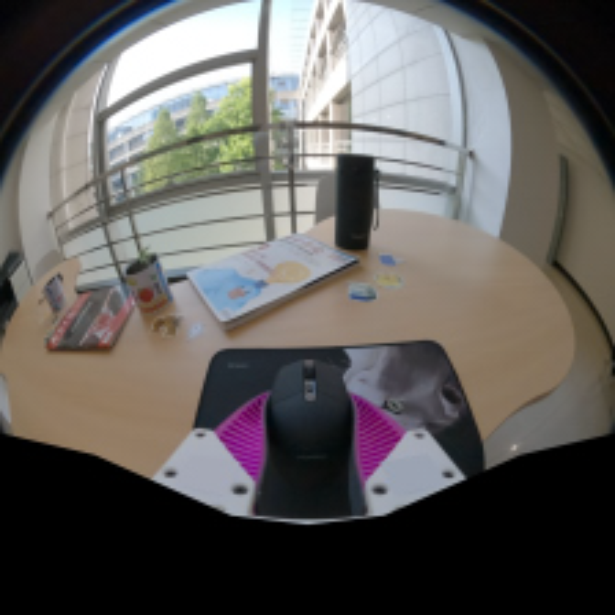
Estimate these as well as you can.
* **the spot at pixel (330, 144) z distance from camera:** 1336 mm.
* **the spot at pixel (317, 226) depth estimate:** 635 mm.
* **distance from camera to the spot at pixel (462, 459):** 162 mm.
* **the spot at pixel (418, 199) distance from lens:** 1663 mm.
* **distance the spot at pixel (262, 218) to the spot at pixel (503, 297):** 1556 mm.
